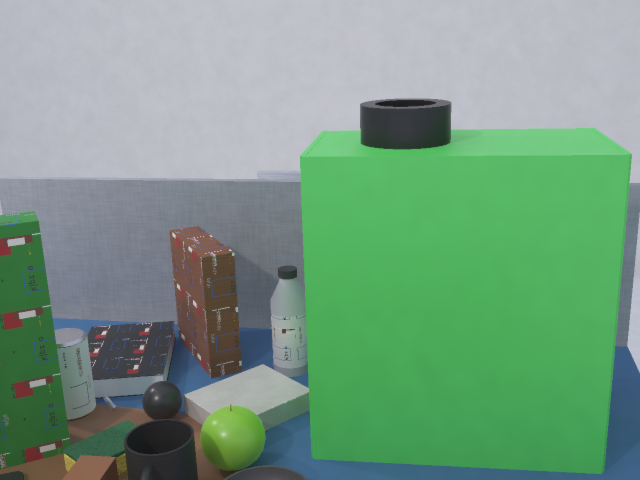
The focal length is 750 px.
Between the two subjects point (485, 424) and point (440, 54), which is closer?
point (485, 424)

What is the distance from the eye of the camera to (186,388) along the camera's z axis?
118.0 centimetres

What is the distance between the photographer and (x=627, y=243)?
1.281 meters

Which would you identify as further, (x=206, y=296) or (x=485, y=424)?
(x=206, y=296)

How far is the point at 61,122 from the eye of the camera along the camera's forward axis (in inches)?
175.92

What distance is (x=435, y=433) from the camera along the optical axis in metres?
0.946

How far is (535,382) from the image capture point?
0.907m

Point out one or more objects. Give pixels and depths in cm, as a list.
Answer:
- book [130, 357]: 121.9 cm

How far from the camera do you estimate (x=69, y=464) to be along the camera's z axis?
95.8 cm

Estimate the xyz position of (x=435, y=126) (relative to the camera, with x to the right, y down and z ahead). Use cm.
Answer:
(13.7, -13.5, 89.4)

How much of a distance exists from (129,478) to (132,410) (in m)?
0.250

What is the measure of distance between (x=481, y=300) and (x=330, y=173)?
0.233 meters

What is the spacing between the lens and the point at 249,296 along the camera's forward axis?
144.7 centimetres

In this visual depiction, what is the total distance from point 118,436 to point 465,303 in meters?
0.484

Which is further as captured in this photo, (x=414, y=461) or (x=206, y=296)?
(x=206, y=296)

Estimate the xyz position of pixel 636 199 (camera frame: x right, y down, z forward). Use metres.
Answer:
(0.529, -0.068, 1.257)

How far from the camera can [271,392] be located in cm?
109.4

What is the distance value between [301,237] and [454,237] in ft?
1.822
